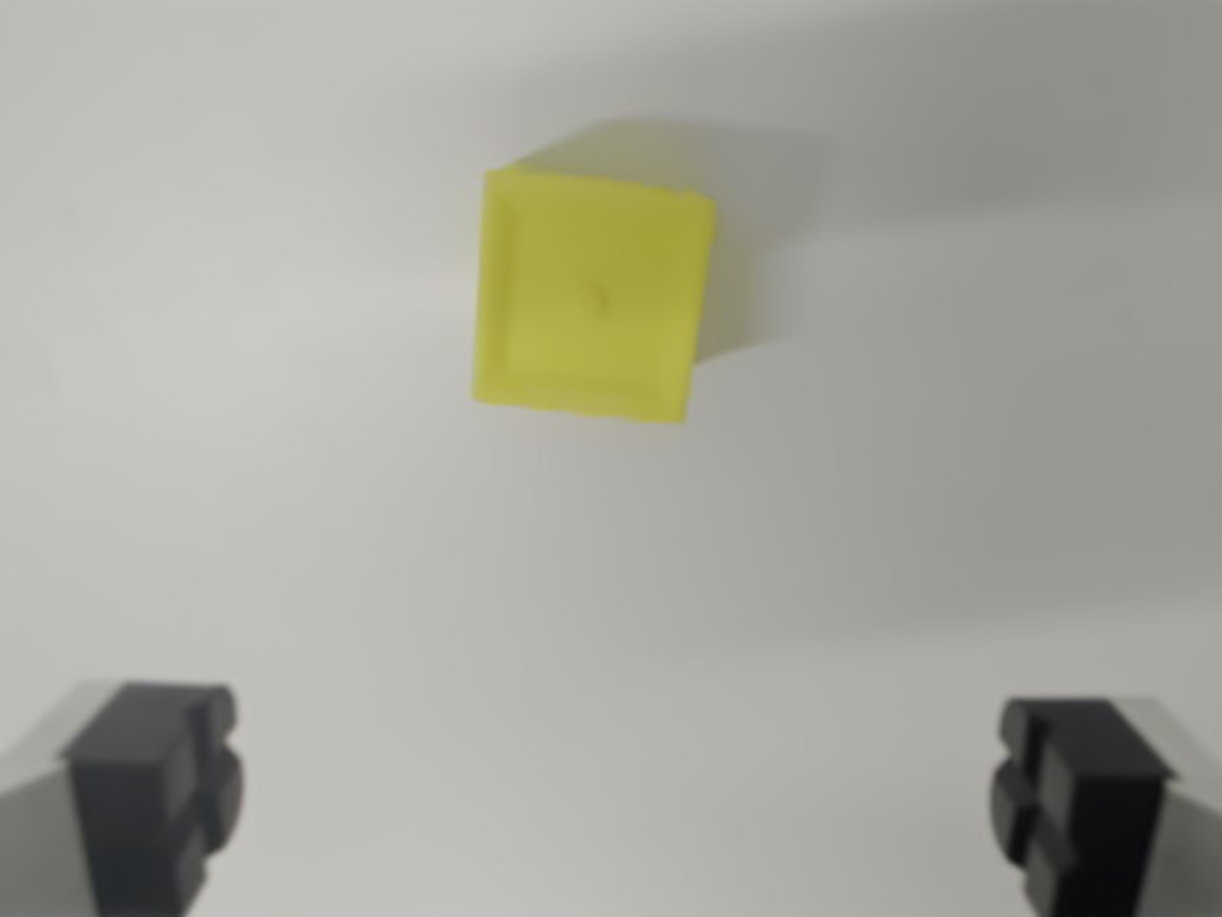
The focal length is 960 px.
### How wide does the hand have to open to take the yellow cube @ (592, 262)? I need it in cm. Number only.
5.2

